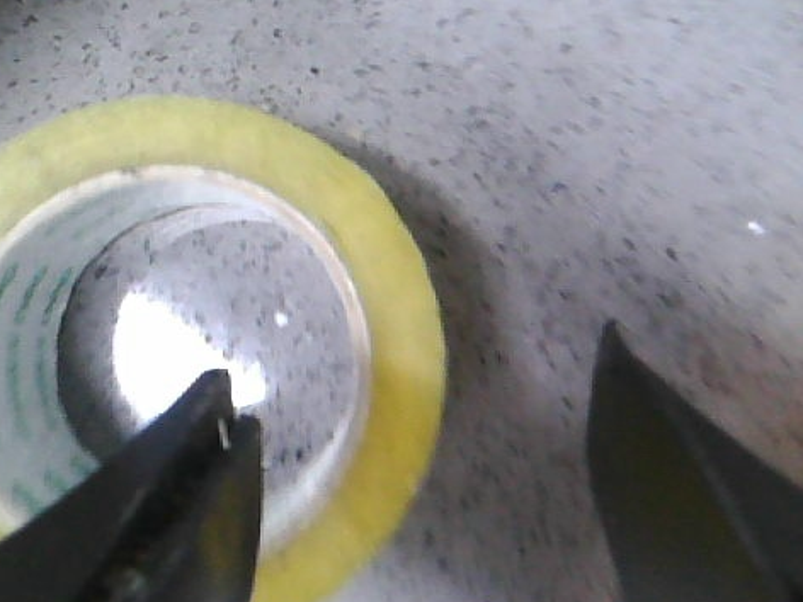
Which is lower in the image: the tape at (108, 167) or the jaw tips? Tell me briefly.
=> In the image, the jaw tips appear lower than the tape at (108, 167).
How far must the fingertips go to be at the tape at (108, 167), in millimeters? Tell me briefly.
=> Distance from the claw tips to the tape at (108, 167) is estimated at 87 mm.
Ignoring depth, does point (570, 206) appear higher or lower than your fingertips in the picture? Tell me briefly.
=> In the picture, point (570, 206) appears higher than the fingertips.
